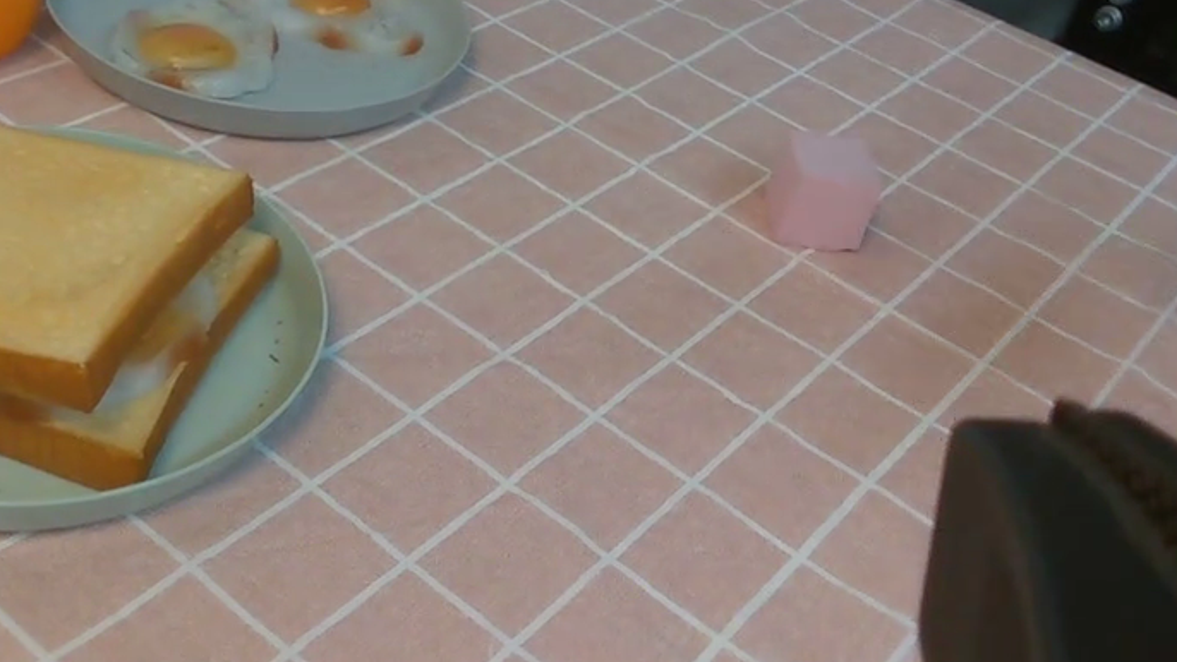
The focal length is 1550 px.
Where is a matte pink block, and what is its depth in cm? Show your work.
Pixel: (826, 182)
Endpoints: (768, 186), (879, 200)
Apparent size = sqrt((879 - 768)^2 + (200 - 186)^2) = 112 px
Physical size ≈ 4.7 cm
Depth = focal length * physical size / apparent size = 1550 * 4.7 / 112 = 65.0 cm
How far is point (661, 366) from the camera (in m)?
0.58
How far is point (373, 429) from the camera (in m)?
0.52
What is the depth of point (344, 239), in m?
0.61
